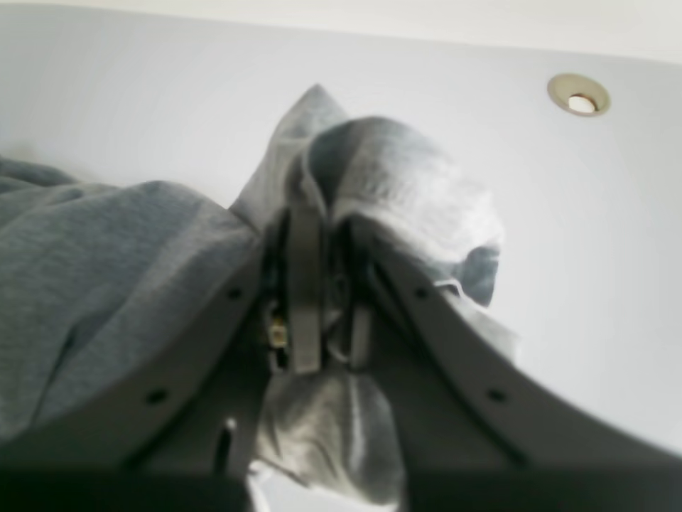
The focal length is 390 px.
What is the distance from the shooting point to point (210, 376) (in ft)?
0.209

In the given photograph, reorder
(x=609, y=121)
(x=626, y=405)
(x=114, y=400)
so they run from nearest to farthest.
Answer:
(x=114, y=400), (x=626, y=405), (x=609, y=121)

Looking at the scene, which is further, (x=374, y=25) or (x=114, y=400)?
(x=374, y=25)

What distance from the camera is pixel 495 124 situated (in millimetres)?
429

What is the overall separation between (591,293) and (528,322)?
0.070m

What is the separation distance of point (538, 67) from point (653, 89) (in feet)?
0.472

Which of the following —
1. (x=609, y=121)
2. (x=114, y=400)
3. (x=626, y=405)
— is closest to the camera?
(x=114, y=400)

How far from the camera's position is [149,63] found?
0.427 m

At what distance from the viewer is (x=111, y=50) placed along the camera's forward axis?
1.414 ft

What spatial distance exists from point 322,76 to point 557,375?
37.8cm

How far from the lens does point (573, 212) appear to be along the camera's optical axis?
1.268ft

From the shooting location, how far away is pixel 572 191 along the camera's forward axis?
39.8cm

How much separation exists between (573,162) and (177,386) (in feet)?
1.514

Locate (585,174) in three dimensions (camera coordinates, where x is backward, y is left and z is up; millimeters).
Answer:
(-409, -252, 84)

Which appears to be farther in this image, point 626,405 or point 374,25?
point 374,25

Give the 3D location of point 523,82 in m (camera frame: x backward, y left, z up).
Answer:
(-0.465, -0.214, 0.204)

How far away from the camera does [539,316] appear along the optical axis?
0.341m

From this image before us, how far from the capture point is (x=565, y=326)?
339mm

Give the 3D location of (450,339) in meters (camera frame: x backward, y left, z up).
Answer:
(-0.072, -0.020, -0.015)

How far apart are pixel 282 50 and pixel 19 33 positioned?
30.2cm

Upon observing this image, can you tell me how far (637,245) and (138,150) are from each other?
0.489 metres

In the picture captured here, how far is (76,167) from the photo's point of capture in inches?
14.13
